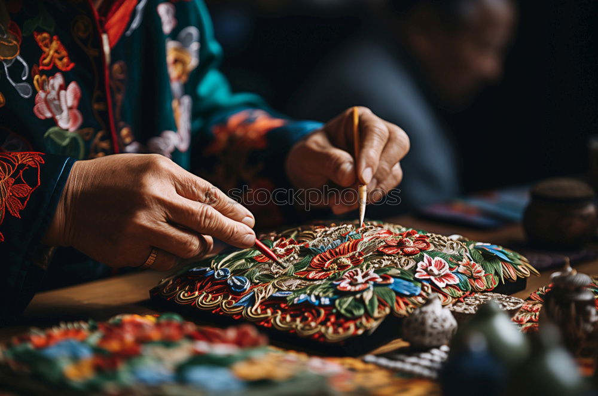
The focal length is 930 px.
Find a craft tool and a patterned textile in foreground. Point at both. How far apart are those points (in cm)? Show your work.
Craft tool: at (356, 154), depth ≈ 87.7 cm
Patterned textile in foreground: at (341, 279), depth ≈ 71.8 cm
Offset across the image ≈ 10.7 cm
Depth offset = 87.7 − 71.8 = 15.9 cm
Total distance = √(offset across the image² + depth offset²) = √(10.7² + 15.9²) = 19.2 cm
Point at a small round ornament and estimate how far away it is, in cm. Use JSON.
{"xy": [429, 325], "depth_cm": 65.6}
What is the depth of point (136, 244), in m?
0.76
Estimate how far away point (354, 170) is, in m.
0.87
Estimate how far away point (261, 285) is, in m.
0.74
